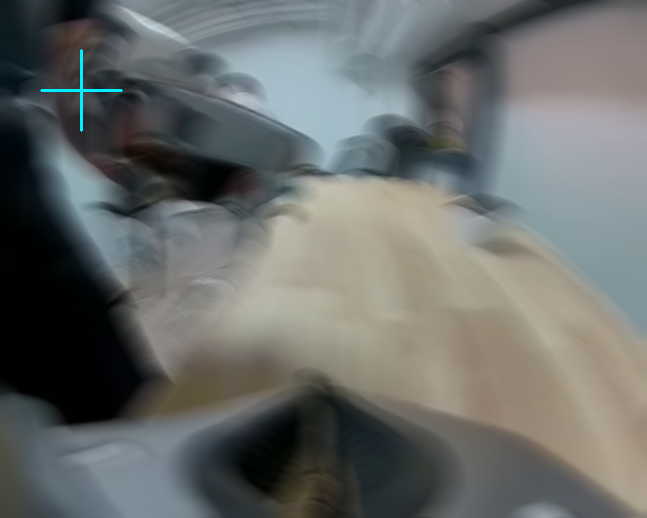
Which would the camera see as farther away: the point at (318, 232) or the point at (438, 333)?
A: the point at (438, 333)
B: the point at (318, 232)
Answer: B: the point at (318, 232)
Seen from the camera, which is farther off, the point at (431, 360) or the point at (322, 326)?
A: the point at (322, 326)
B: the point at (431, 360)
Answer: A: the point at (322, 326)
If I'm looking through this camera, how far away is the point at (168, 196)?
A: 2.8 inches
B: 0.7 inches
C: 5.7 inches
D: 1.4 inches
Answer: C: 5.7 inches
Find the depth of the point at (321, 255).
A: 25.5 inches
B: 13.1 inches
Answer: B: 13.1 inches
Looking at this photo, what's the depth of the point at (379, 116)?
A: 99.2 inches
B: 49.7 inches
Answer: A: 99.2 inches
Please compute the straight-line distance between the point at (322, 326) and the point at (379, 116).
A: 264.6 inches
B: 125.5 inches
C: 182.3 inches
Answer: B: 125.5 inches
